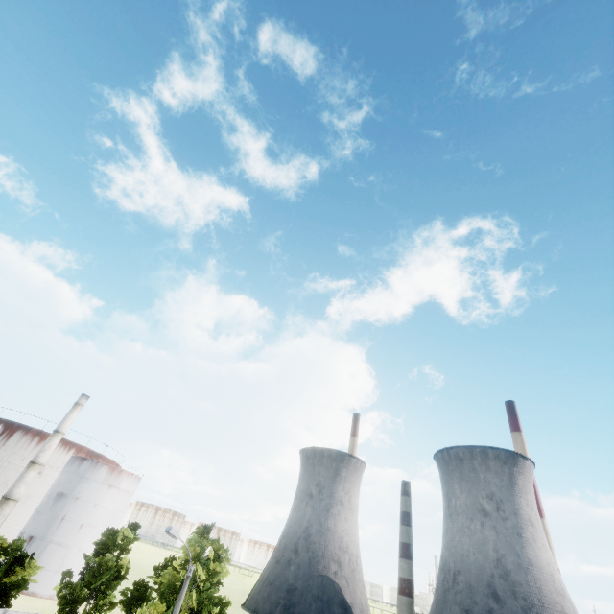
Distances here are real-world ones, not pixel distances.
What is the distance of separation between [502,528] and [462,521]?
8038 mm

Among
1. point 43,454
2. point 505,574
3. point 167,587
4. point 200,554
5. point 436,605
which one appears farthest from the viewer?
point 436,605

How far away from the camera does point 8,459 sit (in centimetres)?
7088

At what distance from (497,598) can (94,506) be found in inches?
3003

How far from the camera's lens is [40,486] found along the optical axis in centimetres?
7219

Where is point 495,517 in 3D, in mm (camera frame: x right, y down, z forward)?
(42754, 47758, 69625)

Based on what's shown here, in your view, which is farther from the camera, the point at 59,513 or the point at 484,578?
the point at 484,578

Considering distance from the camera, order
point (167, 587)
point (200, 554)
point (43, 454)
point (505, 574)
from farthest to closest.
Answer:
1. point (505, 574)
2. point (43, 454)
3. point (200, 554)
4. point (167, 587)

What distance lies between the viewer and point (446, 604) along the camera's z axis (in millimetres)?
64312

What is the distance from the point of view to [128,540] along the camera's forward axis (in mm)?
27578

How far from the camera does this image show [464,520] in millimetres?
72312

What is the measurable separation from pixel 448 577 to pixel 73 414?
8357 cm

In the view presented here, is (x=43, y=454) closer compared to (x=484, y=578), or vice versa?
(x=43, y=454)

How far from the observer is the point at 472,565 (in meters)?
65.5

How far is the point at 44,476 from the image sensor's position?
73188 millimetres

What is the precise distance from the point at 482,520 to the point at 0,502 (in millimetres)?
89945

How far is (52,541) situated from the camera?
46.1 m

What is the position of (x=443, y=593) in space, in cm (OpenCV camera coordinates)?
(2967, 6215, 6662)

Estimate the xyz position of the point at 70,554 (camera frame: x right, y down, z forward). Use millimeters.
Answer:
(-35795, 37393, 46469)

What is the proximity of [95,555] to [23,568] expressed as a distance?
4.95m

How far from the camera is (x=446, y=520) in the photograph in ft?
253

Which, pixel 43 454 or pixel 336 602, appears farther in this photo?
pixel 336 602

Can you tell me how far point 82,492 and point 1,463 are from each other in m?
38.7
